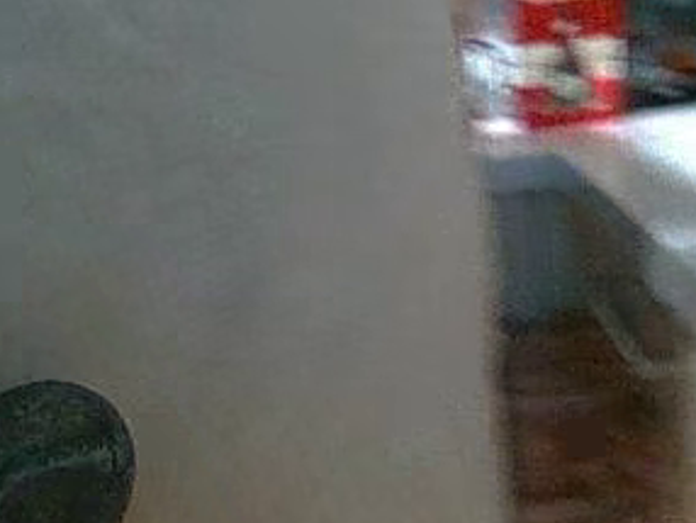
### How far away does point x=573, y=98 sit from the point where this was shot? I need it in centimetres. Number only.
94.3

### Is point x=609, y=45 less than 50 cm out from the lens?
No

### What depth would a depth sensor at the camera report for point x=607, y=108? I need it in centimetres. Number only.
94.3

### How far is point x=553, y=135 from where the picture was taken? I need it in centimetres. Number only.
92.3

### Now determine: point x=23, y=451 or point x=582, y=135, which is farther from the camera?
point x=582, y=135

